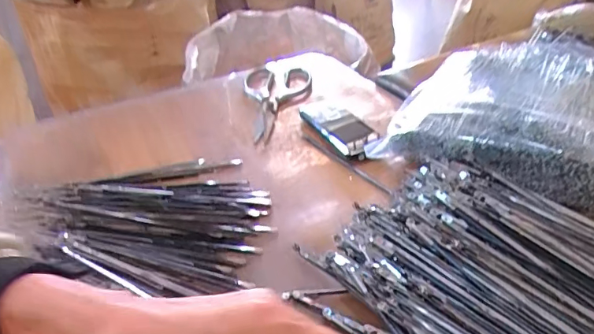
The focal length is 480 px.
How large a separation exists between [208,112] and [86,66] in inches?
20.22

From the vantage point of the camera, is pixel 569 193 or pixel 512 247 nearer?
pixel 512 247

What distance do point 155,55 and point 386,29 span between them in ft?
4.52

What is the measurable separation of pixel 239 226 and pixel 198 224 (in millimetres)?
37

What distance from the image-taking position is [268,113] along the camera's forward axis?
0.62 meters

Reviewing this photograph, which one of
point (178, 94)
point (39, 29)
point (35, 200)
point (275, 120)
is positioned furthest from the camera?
point (39, 29)

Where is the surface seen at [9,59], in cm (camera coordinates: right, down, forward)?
(-57.9, -21.7, 96.5)

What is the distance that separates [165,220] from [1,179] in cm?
21.9

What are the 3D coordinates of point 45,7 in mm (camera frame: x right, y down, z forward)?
(-520, -329, 988)

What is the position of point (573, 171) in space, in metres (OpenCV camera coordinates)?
(0.240, 0.004, 0.416)

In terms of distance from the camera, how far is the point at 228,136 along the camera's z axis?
1.888 feet

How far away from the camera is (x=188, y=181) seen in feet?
1.64

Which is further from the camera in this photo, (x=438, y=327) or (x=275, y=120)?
(x=275, y=120)

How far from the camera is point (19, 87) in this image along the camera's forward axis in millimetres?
925

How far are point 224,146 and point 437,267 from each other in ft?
1.02

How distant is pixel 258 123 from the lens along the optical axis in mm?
599

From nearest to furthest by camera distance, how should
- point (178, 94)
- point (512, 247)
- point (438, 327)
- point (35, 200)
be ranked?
point (438, 327)
point (512, 247)
point (35, 200)
point (178, 94)

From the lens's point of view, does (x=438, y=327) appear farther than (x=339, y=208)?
No

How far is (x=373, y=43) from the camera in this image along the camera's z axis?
6.862ft

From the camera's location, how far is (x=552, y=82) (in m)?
0.50

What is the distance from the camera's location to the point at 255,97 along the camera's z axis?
26.47 inches

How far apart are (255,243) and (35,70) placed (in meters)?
0.92

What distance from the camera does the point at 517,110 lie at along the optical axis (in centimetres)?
44.5
